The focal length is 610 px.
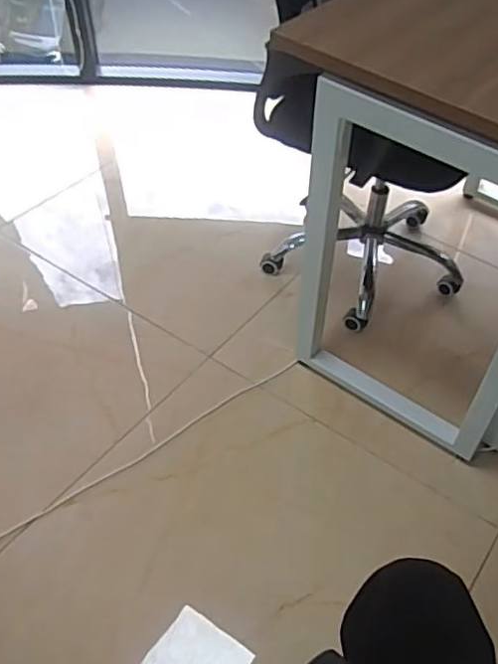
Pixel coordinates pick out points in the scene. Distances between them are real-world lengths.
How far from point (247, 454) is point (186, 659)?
467 mm

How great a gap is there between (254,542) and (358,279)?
2.571 feet

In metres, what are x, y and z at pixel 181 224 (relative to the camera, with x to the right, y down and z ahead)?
(-0.205, -0.330, 2.003)

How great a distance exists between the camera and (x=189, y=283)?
190.1cm

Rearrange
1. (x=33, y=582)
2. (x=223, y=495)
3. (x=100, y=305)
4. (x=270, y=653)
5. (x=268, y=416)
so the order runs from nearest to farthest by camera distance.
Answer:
(x=270, y=653)
(x=33, y=582)
(x=223, y=495)
(x=268, y=416)
(x=100, y=305)

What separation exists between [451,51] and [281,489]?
91.7cm

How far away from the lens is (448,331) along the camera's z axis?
1.816 metres

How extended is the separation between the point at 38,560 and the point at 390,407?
866 millimetres

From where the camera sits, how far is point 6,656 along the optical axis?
113.3 centimetres

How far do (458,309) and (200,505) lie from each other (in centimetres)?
98.2

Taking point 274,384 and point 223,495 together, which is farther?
point 274,384

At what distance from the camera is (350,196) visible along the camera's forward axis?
1.900 metres

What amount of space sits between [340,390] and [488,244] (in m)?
1.074

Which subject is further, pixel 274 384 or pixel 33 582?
pixel 274 384

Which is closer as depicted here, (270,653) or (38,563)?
(270,653)

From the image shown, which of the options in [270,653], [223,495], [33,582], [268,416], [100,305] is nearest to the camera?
[270,653]

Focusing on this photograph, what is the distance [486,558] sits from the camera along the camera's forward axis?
3.961 ft

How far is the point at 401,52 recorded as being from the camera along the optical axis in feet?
3.354

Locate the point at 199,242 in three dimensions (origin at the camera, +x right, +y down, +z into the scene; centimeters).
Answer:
(-14.9, -27.5, 199.6)

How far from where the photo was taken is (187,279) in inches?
75.46

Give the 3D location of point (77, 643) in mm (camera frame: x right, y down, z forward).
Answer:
(-321, 588, 1137)

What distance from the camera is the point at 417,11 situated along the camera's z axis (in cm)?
113.2

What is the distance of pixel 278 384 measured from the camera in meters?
1.582
